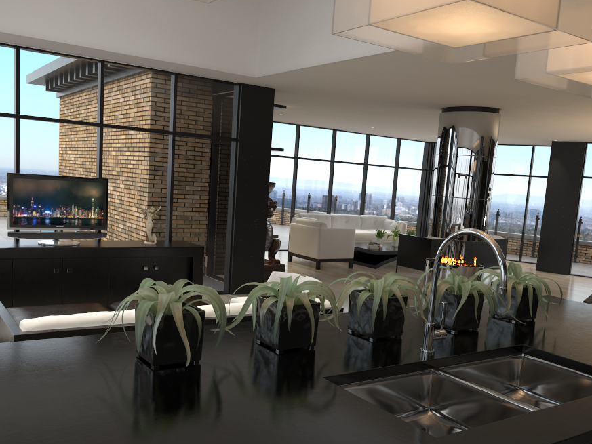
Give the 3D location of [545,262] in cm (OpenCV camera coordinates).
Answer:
(529, 86, 1252)

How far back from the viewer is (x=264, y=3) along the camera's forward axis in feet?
23.2

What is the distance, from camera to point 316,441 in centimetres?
119

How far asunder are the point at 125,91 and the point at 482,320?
570 cm

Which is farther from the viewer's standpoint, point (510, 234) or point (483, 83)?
point (510, 234)

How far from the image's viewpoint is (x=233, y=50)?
23.1 feet

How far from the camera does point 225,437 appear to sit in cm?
119

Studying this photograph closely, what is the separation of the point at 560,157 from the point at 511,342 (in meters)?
11.4

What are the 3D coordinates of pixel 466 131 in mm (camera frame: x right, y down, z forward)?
(2358, -1249, 8301)

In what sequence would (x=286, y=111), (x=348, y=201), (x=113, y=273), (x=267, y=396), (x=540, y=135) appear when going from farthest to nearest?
1. (x=348, y=201)
2. (x=540, y=135)
3. (x=286, y=111)
4. (x=113, y=273)
5. (x=267, y=396)

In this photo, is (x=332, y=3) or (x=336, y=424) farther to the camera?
(x=332, y=3)

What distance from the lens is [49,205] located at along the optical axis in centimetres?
626

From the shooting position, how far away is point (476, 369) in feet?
6.41

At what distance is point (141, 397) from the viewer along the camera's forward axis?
1.37 metres

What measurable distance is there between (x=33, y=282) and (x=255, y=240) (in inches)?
116

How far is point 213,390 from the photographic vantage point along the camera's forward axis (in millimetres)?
1446

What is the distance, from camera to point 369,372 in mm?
1690

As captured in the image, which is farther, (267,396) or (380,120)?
(380,120)

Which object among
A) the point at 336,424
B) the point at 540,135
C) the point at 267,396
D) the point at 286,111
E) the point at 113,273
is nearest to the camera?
the point at 336,424

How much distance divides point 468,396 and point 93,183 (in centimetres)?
554

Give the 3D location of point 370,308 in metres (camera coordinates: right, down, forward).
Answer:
(0.25, 0.29, 2.01)

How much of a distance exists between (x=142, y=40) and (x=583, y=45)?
5213 millimetres

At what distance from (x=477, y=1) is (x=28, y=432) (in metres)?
1.37
